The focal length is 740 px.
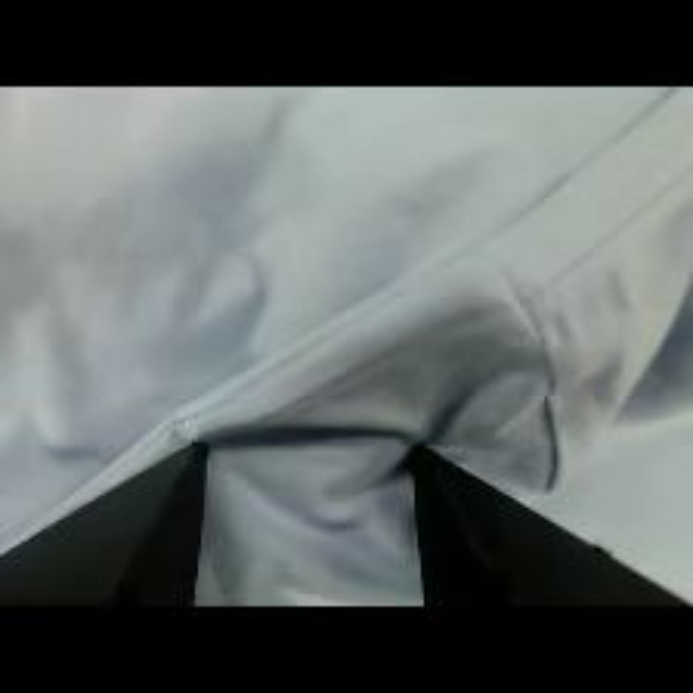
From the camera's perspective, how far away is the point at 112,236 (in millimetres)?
141

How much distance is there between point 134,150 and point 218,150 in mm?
16

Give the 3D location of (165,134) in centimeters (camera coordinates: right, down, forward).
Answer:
(-2.9, -4.2, 13.8)

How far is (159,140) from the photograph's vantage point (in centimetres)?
13.8

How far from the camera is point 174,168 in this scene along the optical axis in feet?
0.454

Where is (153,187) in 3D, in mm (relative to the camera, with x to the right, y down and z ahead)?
(-32, -32, 139)

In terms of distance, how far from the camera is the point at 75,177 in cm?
13.9

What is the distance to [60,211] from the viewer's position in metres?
0.141

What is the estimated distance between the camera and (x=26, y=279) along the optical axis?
14.2cm

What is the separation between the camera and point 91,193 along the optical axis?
140mm

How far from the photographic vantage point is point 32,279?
0.466ft

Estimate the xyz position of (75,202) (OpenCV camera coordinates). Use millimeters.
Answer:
(-47, -29, 140)

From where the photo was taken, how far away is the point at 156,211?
0.460 ft
